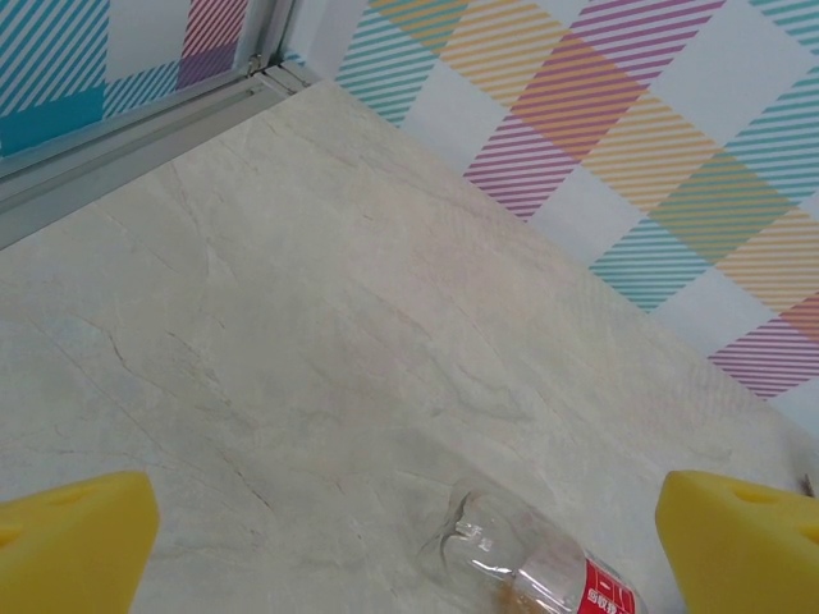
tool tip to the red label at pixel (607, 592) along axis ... 0.088 metres
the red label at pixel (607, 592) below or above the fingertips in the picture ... Below
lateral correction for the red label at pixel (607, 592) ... Right
